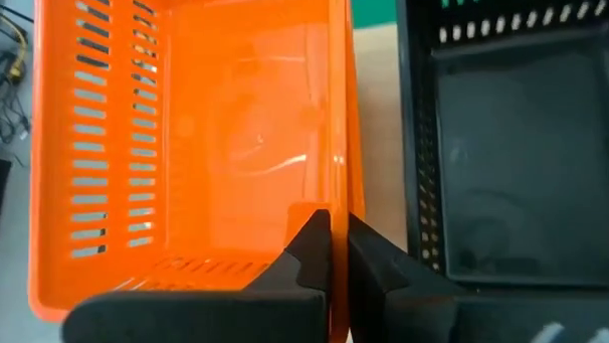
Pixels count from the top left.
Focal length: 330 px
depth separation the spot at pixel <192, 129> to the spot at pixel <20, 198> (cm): 140.1
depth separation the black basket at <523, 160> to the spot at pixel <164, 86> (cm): 2.8
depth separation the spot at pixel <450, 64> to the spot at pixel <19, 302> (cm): 128.0
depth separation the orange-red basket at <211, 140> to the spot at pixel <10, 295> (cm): 130.4
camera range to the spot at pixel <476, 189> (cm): 16.6
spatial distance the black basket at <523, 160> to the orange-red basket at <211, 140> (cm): 16.2
